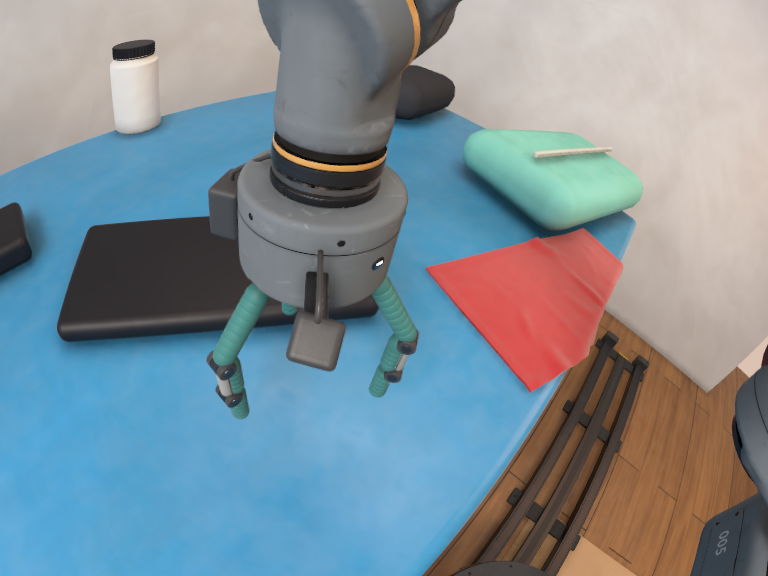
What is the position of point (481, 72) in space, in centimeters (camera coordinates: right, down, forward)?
(49.1, -108.6, 175.5)

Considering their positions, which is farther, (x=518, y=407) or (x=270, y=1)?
(x=518, y=407)

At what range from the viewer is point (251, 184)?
0.659 ft

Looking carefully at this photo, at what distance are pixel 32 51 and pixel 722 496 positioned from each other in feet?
10.68

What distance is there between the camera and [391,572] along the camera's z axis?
1.033 feet

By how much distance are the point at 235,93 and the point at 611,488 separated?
2.29 meters

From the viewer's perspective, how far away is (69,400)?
34.8 centimetres

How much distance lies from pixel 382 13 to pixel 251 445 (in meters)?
0.40

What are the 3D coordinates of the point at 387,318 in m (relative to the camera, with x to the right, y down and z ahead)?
(0.002, 0.021, 0.278)

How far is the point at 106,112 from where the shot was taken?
1.19 m

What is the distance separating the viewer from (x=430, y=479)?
15.55 inches

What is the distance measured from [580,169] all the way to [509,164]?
19.9cm

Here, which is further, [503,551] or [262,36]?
[262,36]

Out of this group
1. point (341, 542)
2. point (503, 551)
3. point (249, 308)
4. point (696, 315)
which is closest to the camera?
point (249, 308)

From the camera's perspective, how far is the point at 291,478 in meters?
0.37

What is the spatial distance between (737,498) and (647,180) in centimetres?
157.3

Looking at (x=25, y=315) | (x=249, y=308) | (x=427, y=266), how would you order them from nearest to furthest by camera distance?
(x=249, y=308), (x=25, y=315), (x=427, y=266)

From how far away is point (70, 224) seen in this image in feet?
1.77

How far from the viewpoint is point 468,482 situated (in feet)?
1.31

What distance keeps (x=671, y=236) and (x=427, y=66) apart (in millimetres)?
1525

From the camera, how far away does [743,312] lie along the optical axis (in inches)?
52.17

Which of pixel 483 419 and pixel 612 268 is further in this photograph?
pixel 612 268

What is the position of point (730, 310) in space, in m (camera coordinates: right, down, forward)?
(1.643, 0.107, 1.373)
